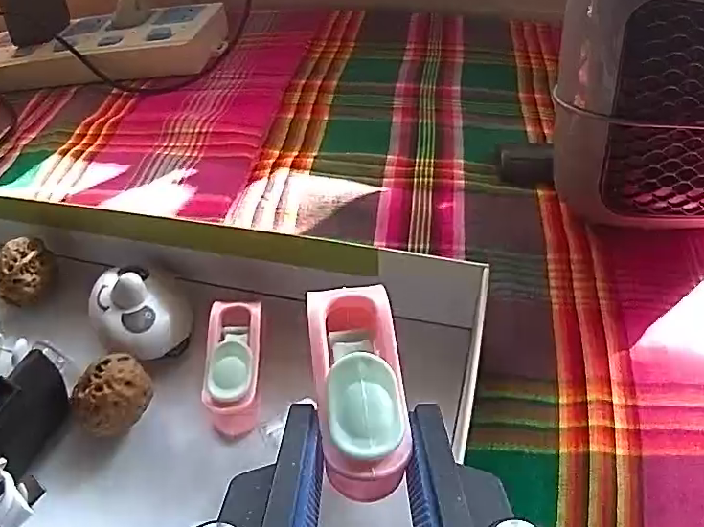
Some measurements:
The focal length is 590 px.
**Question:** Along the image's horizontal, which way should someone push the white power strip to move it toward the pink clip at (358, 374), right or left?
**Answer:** Right.

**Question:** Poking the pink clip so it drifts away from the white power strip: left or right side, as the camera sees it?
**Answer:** Left.

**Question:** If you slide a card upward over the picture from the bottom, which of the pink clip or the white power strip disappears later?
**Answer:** The white power strip.

